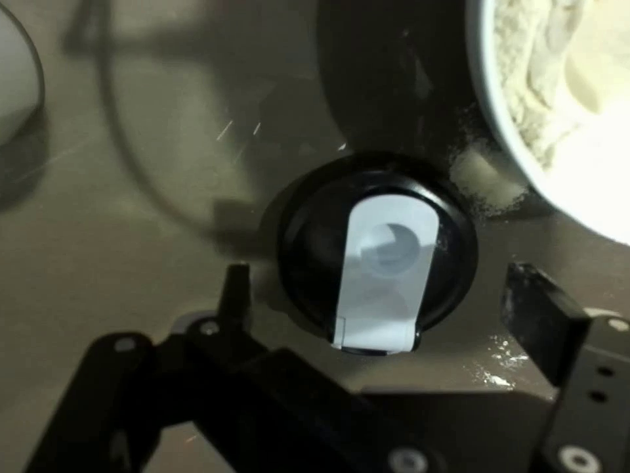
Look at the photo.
[request] Checking: how far is the spot at pixel 438,85 from the spot at pixel 63,413 in inches? Roughly is fine. Answer in a sentence.
[reply] As the crow flies, the spot at pixel 438,85 to the spot at pixel 63,413 is 7 inches.
[request] Estimate how far from the lens the spot at pixel 438,85 is. [inches] Roughly is fine. Answer in a sentence.
[reply] From where the picture was taken, the spot at pixel 438,85 is about 8 inches away.
[request] depth from camera for the spot at pixel 10,35
[inches] Roughly is fine. Answer in a sentence.
[reply] The spot at pixel 10,35 has a depth from the camera of 8 inches.
[request] Which is farther from the spot the photo was taken from, the spot at pixel 413,324 or the spot at pixel 503,276? Answer in a sentence.
[reply] Of the spot at pixel 413,324 and the spot at pixel 503,276, the one with the larger depth is the spot at pixel 503,276.
